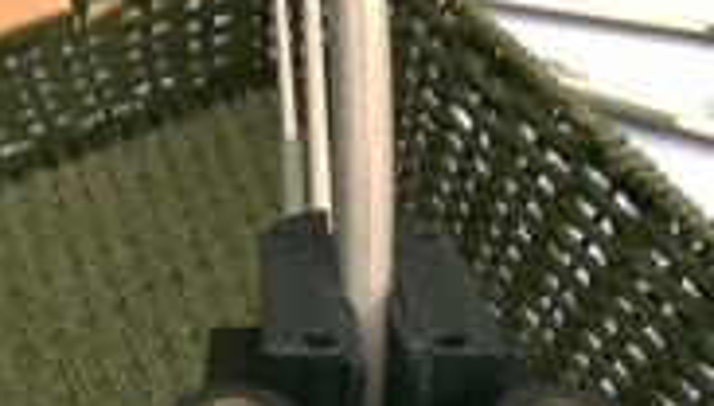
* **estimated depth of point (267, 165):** 36cm
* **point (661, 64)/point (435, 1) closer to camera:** Point (435, 1)
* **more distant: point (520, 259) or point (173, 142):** Point (173, 142)
